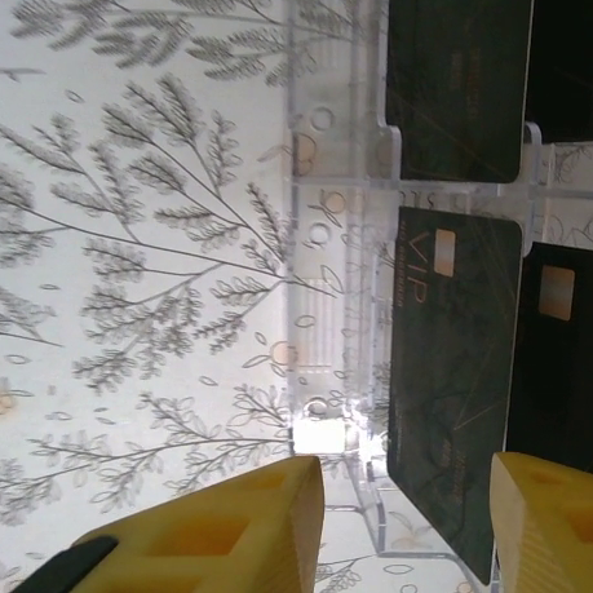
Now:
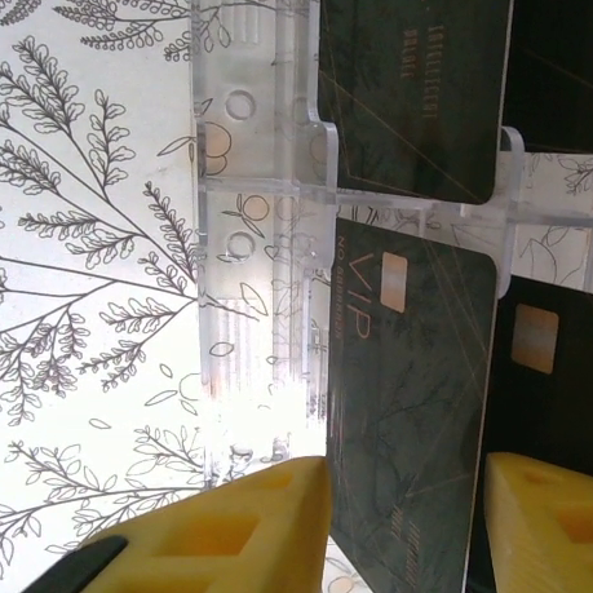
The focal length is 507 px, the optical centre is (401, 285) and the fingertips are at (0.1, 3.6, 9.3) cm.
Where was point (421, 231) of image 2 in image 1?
[468, 211]
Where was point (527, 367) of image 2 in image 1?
[551, 317]
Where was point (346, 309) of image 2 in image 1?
[407, 281]
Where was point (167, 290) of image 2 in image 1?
[263, 270]
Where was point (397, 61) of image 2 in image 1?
[447, 77]
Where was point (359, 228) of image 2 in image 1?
[418, 212]
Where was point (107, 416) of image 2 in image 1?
[214, 375]
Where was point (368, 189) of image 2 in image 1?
[425, 178]
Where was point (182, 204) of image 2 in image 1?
[276, 200]
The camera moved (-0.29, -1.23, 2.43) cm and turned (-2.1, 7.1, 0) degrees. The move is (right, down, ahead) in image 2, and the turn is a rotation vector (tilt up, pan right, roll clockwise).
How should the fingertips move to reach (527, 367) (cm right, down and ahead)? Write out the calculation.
Match in image 1: (551, 317)
Lens distortion: small
Without the rotation = (551, 317) rotated by (2.1, -7.1, 0) degrees = (485, 298)
Parallax in y = 298 - 367 = -69 px
Pixels from centre = 298 - 285 = 13 px
Depth = (focal length × move down - pixels from centre × move ahead) / parallax = (507 × (-1.23) - 13 × 2.43) / (-69) = (-623.61 - 31.59) / (-69) = -655.2 / (-69) = 9.5 cm
Right of the camera = (x - centre x) × depth / focal length = (527 - 401) × 9.5 / 507 = 2.4 cm
Down from the camera = (y - centre y) × depth / focal length = (367 - 285) × 9.5 / 507 = 1.5 cm
From the fingertips = (right, down, depth) - fingertips = (2.4, 1.5, 9.5) - (0.1, 3.6, 9.3) = (2.3, -2.1, 0.2) cm
If I closed now, would that point be between the fingertips? maybe
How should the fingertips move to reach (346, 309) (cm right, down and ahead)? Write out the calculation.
Match in image 1: (407, 281)
Lens distortion: small
Without the rotation = (407, 281) rotated by (2.1, -7.1, 0) degrees = (344, 262)
Parallax in y = 262 - 309 = -47 px
Pixels from centre = 262 - 285 = -23 px
Depth = (focal length × move down - pixels from centre × move ahead) / parallax = (507 × (-1.23) - (-23) × 2.43) / (-47) = (-623.61 - (-55.89)) / (-47) = -567.72 / (-47) = 12.1 cm
Right of the camera = (x - centre x) × depth / focal length = (346 - 401) × 12.1 / 507 = -1.3 cm
Down from the camera = (y - centre y) × depth / focal length = (309 - 285) × 12.1 / 507 = 0.6 cm
From the fingertips = (right, down, depth) - fingertips = (-1.3, 0.6, 12.1) - (0.1, 3.6, 9.3) = (-1.4, -3.0, 2.8) cm
If I closed now, would that point be between the fingertips? no
